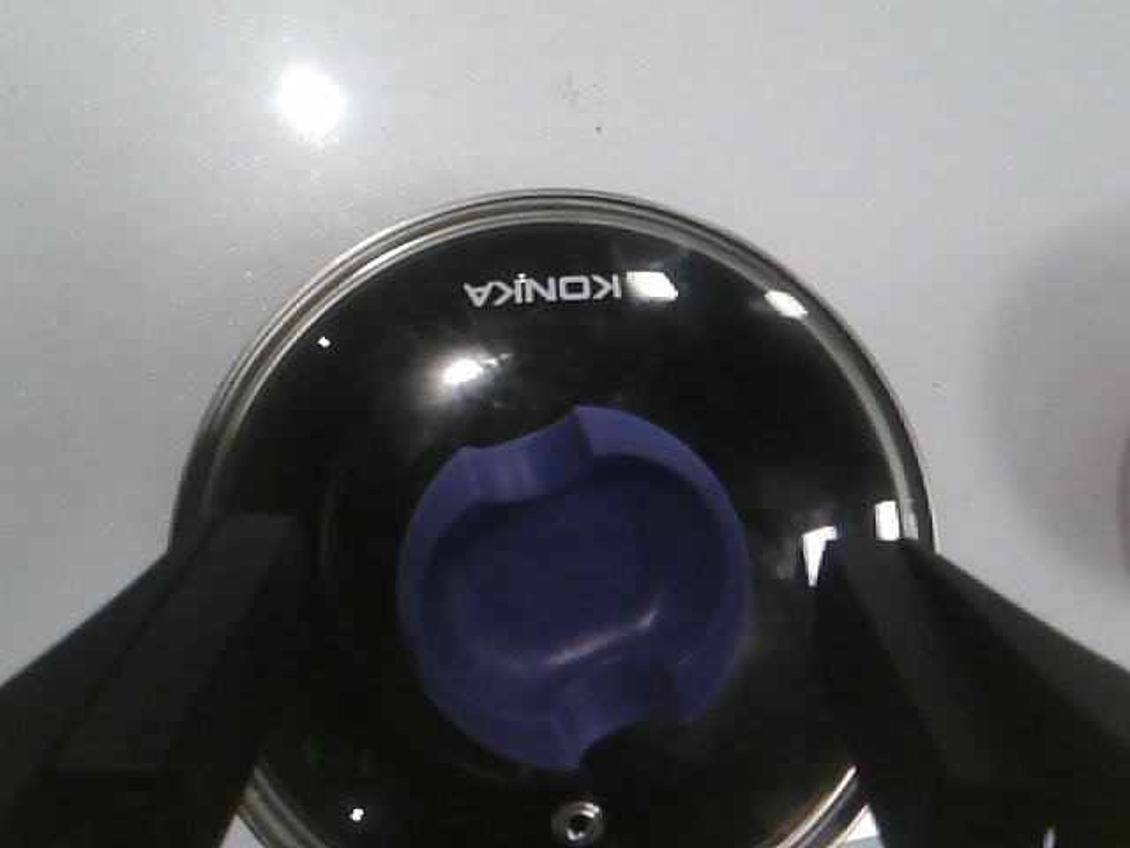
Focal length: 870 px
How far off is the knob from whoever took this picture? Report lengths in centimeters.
From where the picture was taken, the knob is about 14.6 cm away.

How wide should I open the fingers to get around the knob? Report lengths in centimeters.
To grasp the knob, the gripper must open about 5.7 cm.

